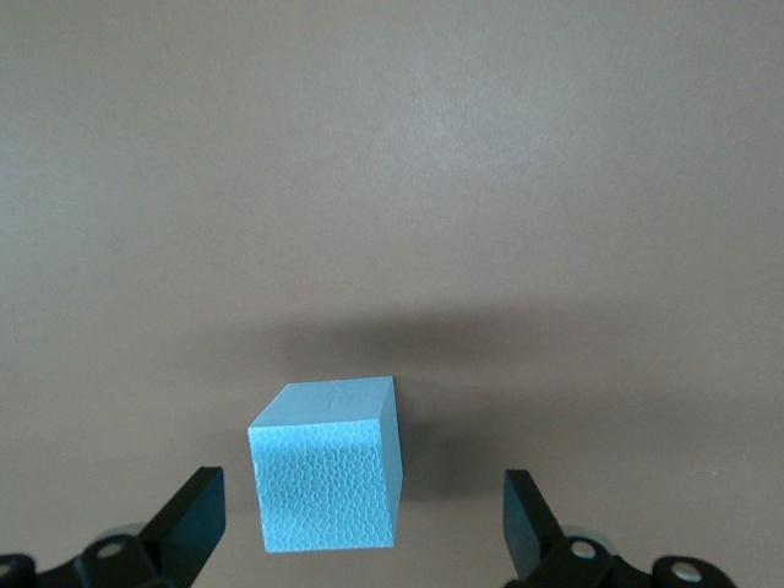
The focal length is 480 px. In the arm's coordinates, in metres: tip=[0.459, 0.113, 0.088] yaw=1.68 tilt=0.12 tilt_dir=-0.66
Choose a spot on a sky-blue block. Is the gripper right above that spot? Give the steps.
Sky-blue block: at (325, 441)
Where the gripper would land: (371, 457)
Error right in the image ≈ -0.017 m
Error up in the image ≈ 0.007 m
Image right, in the arm's axes = (cos(yaw), sin(yaw)) = (cos(1.68), sin(1.68)) = (-0.109, 0.994)
Image up, in the arm's axes = (-sin(yaw), cos(yaw)) = (-0.994, -0.109)
Move = error right * image right + error up * image up = -0.017 * (-0.109, 0.994) + 0.007 * (-0.994, -0.109) = (-0.005, -0.018) m
New position = tip + move = (0.459, 0.113) + (-0.005, -0.018) = (0.454, 0.095) m
Length of the move = sqrt((-0.005)^2 + (-0.018)^2) = 0.019 m
Lined up (within 0.02 m)? 0.019 < 0.02, so yes
